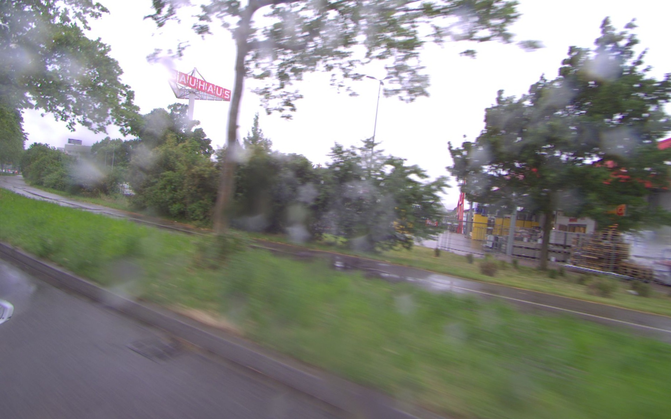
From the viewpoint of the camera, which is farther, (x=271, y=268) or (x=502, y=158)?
(x=502, y=158)

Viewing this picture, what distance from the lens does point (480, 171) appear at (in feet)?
50.4

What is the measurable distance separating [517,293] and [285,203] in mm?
9274

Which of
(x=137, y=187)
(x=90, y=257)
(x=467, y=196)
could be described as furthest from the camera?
(x=137, y=187)

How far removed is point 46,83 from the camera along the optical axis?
1398 cm

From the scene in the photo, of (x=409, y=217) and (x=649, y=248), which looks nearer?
(x=409, y=217)

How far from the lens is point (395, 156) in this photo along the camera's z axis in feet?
43.2

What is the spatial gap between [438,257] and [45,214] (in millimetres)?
16267

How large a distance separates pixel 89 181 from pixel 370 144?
25087 mm

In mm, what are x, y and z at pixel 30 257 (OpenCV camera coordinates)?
(-5283, 648, 5949)

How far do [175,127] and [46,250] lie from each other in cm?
2775

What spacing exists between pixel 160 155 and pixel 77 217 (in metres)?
9.23

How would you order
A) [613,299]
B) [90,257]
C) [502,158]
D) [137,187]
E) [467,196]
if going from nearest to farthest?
[90,257] → [613,299] → [502,158] → [467,196] → [137,187]

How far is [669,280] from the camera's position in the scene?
17.2 metres

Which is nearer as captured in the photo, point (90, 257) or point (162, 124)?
point (90, 257)

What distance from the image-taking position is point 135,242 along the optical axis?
6413mm

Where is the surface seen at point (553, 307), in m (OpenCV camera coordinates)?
(4.52, 1.79, 7.20)

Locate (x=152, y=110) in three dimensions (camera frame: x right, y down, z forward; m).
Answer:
(-16.54, -9.33, 30.91)

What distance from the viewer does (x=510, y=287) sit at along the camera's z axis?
9308 mm

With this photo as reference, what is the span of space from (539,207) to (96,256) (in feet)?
51.8

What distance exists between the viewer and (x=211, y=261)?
6182 mm

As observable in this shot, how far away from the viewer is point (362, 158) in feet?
40.9

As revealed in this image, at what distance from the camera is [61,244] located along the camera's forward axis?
20.6ft
